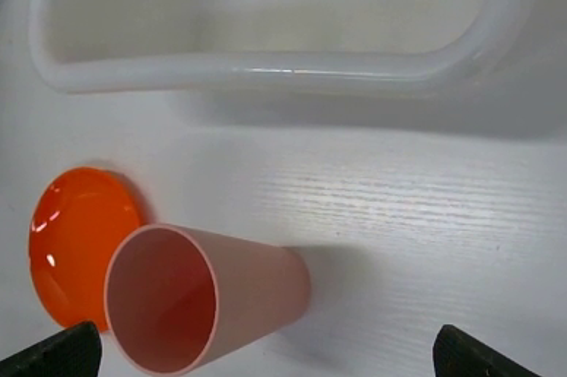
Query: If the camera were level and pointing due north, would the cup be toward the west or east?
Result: West
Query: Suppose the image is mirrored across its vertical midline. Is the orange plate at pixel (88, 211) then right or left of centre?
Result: Right
